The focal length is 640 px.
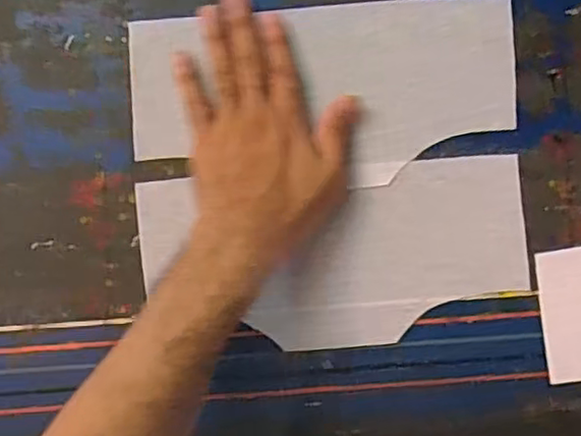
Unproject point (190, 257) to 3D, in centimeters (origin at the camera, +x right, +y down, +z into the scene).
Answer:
(-6.3, 2.5, 40.9)

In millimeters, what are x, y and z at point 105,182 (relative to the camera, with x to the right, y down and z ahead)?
(-138, -26, 487)

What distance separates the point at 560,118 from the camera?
47.0cm

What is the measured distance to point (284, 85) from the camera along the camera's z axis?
46.5cm

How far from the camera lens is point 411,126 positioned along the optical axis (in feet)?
1.553

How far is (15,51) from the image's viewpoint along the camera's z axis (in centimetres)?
48.7

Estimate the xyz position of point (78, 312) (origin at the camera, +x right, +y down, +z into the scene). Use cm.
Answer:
(-15.9, 7.1, 49.3)

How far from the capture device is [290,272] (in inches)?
18.95

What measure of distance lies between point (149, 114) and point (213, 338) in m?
0.185

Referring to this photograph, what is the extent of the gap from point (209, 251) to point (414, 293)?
16.6cm

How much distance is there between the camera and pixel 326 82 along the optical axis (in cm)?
46.8

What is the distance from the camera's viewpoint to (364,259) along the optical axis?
48.2 centimetres

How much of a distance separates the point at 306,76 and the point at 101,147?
16.2 centimetres

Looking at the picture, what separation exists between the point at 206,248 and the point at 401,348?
177mm

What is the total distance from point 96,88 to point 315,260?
20.9 centimetres

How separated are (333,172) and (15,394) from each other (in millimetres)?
295

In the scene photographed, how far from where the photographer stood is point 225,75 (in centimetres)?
46.6

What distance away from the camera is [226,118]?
1.506 feet
